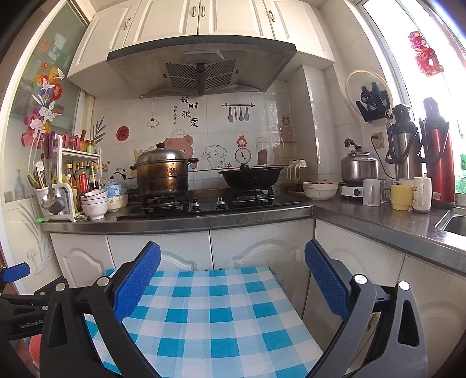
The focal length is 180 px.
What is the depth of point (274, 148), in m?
1.16
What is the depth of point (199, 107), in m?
1.06
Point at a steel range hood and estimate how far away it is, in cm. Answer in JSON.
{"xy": [194, 64], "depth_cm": 70.2}
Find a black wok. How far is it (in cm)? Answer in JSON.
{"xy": [246, 177], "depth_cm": 76.9}
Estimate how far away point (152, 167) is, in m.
0.70
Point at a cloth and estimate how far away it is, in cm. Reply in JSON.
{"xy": [232, 323], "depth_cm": 34.6}
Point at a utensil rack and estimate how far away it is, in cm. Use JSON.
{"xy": [86, 155], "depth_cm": 70.8}
